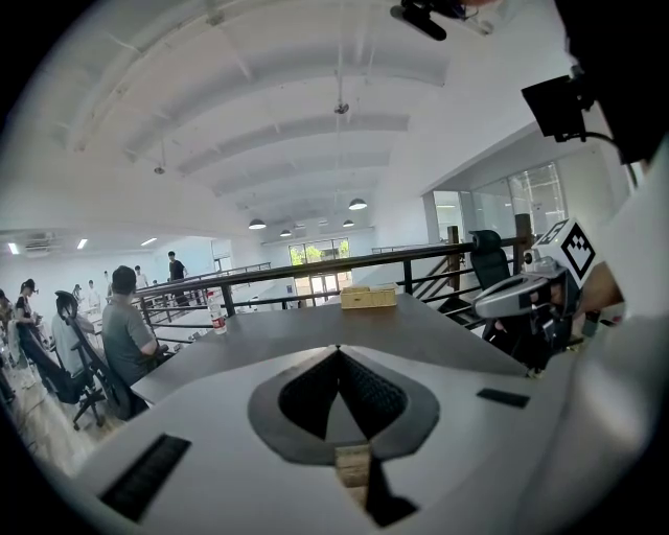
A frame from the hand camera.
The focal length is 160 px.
Input: 200 centimetres: is the surface at (450, 214) farther than that from the camera? Write 1 for yes and 0 for no.
Output: 1
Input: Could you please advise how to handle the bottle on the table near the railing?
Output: Grip gently and keep upright.
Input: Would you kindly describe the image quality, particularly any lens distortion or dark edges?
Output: The image has strong fisheye distortion with dark corners, and the scene is brightly lit but slightly hazy.
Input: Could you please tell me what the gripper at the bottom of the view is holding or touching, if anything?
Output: The gripper does not appear to be holding or touching any object.
Input: Out of the surface at (422, 236) and the bottle seen at (217, 315), which one is the farther away?
Output: the surface at (422, 236)
